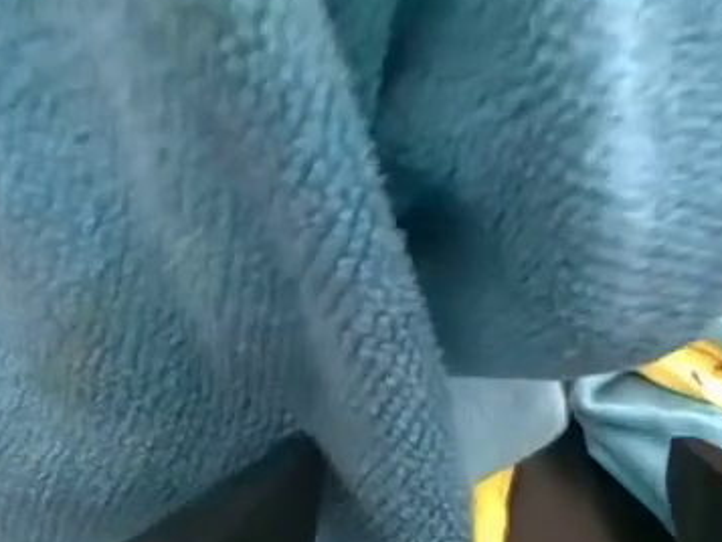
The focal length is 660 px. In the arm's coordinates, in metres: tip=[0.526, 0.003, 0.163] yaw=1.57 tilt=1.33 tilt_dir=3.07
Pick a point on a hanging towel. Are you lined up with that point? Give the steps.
Hanging towel: at (389, 249)
Where the gripper would land if lowered vertically: (496, 465)
Gap right in the picture ≈ -0.026 m
Gap up in the picture ≈ -0.004 m
Picture right, in the arm's axes = (cos(yaw), sin(yaw)) = (cos(1.57), sin(1.57)) = (0.001, 1.000)
Picture up, in the arm's axes = (-sin(yaw), cos(yaw)) = (-1.000, 0.001)
Move = gap right × picture right + gap up × picture up = -0.026 × (0.001, 1.000) + (-0.004) × (-1.000, 0.001) = (0.004, -0.026) m
Target = tip + move = (0.526, 0.003) + (0.004, -0.026) = (0.530, -0.023) m
Length of the move = √(0.004² + (-0.026)²) = 0.026 m
Lined up (within 0.02 m)? 0.026 ≥ 0.02, so no
